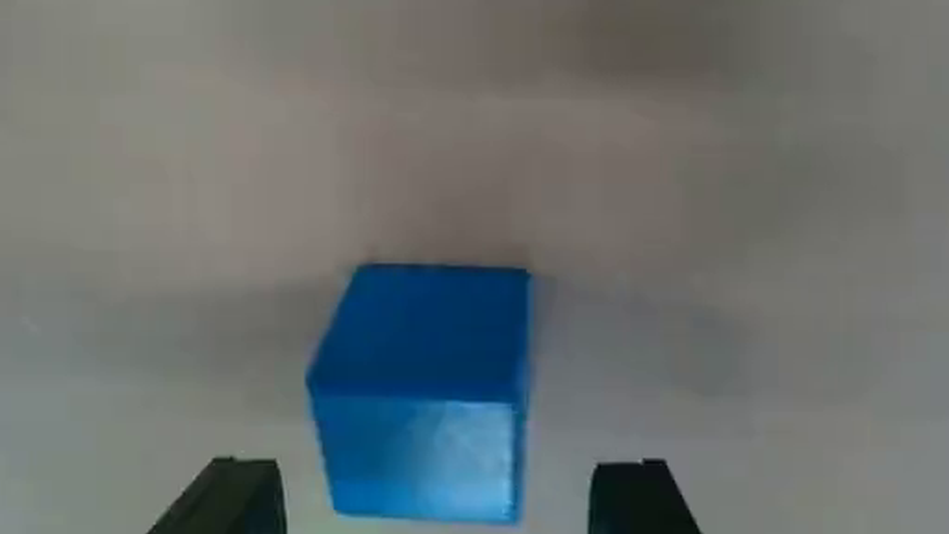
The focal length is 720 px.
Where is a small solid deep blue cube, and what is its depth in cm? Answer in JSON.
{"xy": [417, 373], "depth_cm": 16.1}
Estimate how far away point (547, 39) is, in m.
0.167
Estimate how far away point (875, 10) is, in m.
0.156
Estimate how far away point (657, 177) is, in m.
0.182
